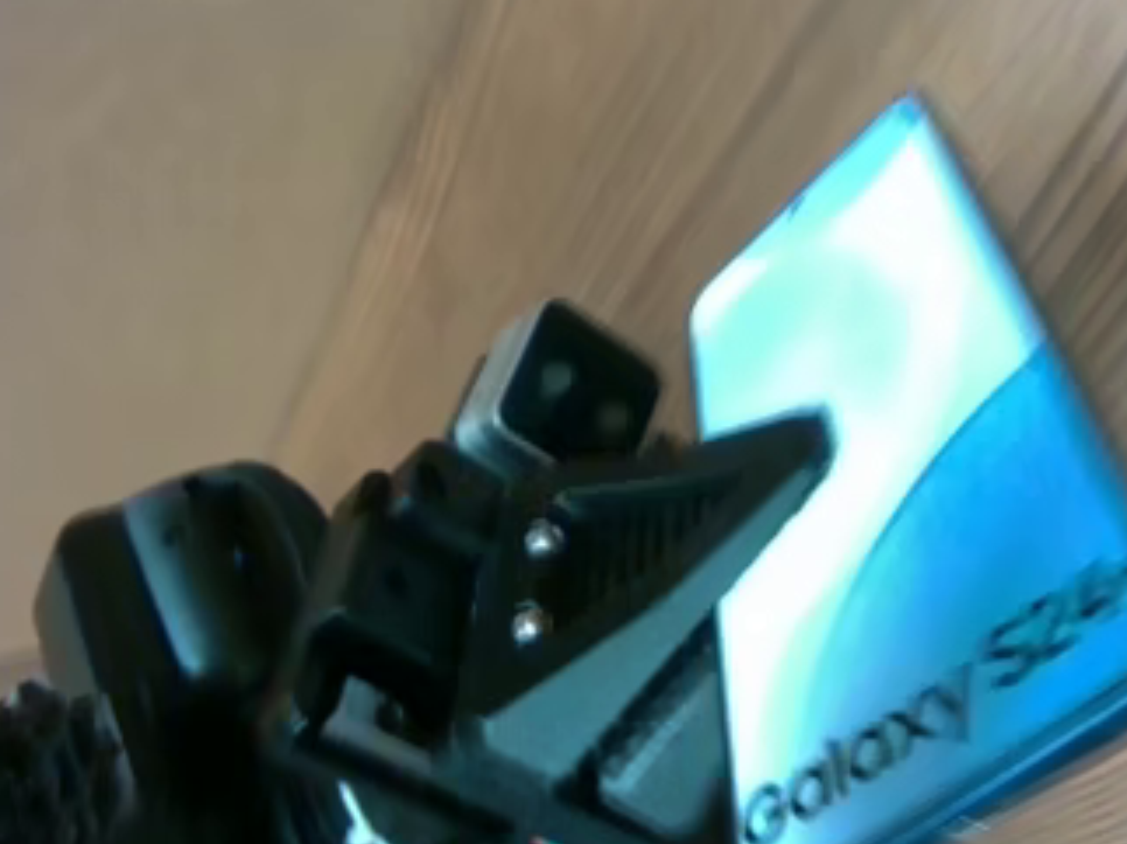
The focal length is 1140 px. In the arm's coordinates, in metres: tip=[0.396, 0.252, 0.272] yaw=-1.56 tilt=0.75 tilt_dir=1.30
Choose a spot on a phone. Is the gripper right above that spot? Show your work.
Phone: pixel (950, 621)
Spot straight below the gripper: (1070, 499)
Error right in the picture ≈ -0.012 m
Error up in the picture ≈ -0.019 m
Picture right, in the arm's axes = (cos(yaw), sin(yaw)) = (cos(-1.56), sin(-1.56)) = (0.011, -1.000)
Picture up, in the arm's axes = (-sin(yaw), cos(yaw)) = (1.000, 0.011)
Move = error right · picture right + error up · picture up = -0.012 · (0.011, -1.000) + (-0.019) · (1.000, 0.011) = (-0.019, 0.012) m
Target = tip + move = (0.396, 0.252) + (-0.019, 0.012) = (0.377, 0.264) m
Distance to move = √((-0.019)² + 0.012²) = 0.022 m
Lined up (within 0.02 m)? 0.022 ≥ 0.02, so no
